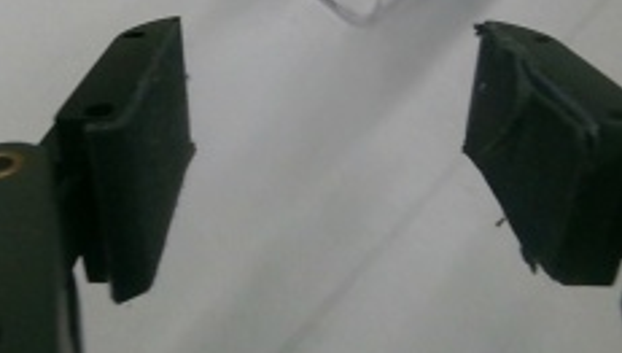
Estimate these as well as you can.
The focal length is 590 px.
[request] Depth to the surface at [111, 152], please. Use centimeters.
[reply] Approximately 7.9 centimeters
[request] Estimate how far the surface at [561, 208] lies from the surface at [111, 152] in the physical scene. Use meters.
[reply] Approximately 0.064 meters
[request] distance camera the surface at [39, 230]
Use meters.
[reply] Approximately 0.067 meters
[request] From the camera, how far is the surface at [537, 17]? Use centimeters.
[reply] Approximately 20.7 centimeters
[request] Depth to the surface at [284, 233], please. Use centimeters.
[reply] Approximately 16.9 centimeters
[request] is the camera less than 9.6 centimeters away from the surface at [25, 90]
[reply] Nope
